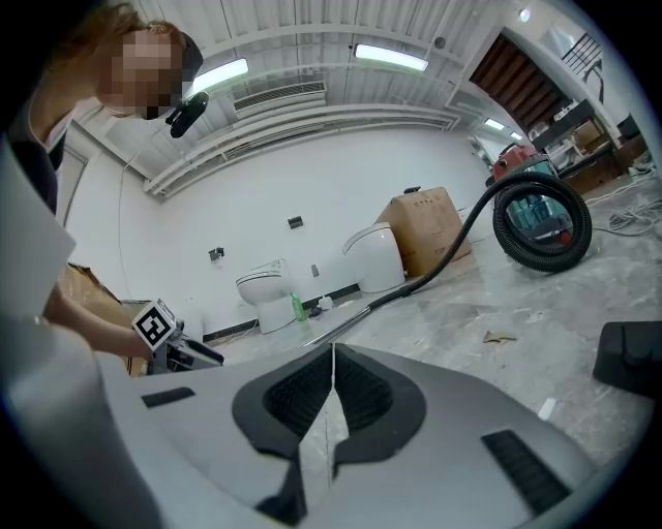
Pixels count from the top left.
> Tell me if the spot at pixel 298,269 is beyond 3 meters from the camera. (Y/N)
N
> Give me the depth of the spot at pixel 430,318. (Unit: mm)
371 millimeters
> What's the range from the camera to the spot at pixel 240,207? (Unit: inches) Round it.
75 inches
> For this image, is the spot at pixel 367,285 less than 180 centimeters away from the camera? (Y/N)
Y
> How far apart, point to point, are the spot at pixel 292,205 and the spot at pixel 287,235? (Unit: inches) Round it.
17 inches
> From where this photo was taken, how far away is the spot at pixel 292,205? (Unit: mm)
1954 millimeters
